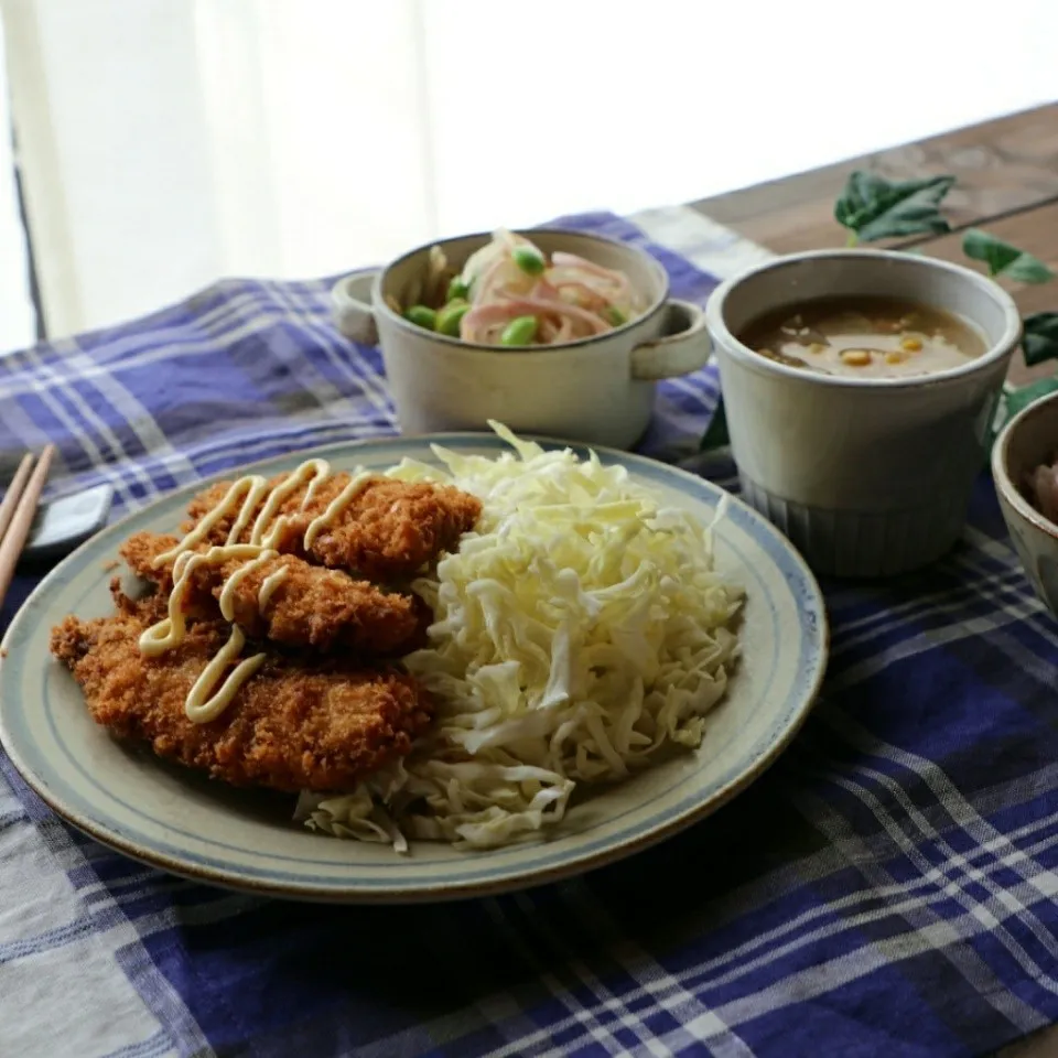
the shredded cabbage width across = 0.12 metres
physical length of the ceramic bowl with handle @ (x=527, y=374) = 0.13 metres
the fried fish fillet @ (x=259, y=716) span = 0.11 metres
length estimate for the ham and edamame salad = 0.09 metres
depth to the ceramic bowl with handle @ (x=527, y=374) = 0.75 metres
